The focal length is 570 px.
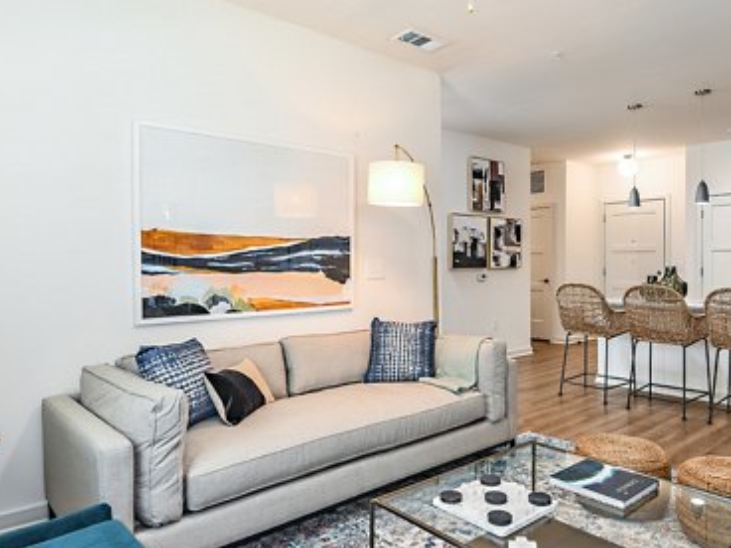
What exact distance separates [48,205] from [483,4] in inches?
103

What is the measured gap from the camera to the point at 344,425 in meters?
2.74

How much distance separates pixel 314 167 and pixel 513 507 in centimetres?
251

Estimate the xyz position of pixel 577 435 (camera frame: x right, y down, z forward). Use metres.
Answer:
(1.49, 1.13, 3.97)

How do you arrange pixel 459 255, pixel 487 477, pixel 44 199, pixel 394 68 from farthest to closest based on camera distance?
pixel 459 255 > pixel 394 68 > pixel 44 199 > pixel 487 477

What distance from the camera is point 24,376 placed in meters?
2.81

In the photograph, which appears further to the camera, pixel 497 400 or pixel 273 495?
pixel 497 400

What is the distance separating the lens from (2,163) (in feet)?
8.97

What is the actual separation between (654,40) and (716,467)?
9.27ft

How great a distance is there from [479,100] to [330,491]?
12.8 ft

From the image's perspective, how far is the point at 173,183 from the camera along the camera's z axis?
3.20 metres

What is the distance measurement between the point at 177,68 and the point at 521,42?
229 cm

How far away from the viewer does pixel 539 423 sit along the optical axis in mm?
4299

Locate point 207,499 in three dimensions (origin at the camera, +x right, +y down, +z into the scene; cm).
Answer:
(-61, 87, 229)

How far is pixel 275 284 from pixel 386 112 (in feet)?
5.27

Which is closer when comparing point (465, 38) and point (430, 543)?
point (430, 543)

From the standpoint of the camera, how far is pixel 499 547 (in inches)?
71.4

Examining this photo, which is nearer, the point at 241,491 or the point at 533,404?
the point at 241,491

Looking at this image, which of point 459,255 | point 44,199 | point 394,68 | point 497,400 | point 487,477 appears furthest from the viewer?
point 459,255

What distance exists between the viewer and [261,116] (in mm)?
3570

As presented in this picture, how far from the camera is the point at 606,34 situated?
12.1 feet

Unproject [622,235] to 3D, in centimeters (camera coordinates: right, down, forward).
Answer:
(380, -58, 823)

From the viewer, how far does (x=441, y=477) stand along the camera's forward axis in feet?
7.55
